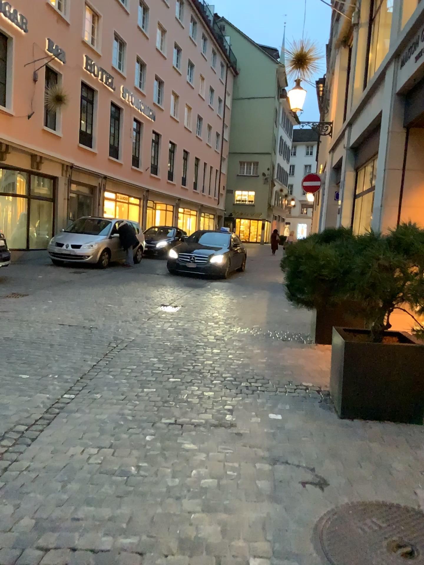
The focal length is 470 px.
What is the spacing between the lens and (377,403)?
3.46 meters

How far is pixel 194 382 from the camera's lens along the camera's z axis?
165 inches

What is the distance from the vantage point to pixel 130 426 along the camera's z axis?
317 cm

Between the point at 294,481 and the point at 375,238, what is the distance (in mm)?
1877

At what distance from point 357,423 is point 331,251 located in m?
1.25

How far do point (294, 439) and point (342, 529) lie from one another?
3.09 ft

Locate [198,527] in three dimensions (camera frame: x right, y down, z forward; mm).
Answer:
(-56, 1131, 2109)

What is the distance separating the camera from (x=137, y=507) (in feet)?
7.31

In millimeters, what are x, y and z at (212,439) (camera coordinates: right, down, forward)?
(5, 1050, 3020)

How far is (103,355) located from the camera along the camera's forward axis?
4863mm

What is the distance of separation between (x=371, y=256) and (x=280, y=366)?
74.4 inches

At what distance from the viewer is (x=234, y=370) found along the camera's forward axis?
4582 millimetres

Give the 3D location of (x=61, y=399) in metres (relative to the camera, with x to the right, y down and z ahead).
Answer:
(-1.14, 0.94, 3.58)

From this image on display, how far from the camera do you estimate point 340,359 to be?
3.51 m

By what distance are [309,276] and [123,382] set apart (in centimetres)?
185

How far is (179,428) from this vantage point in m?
3.17

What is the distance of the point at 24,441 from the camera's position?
286 cm

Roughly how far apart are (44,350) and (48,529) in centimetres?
297
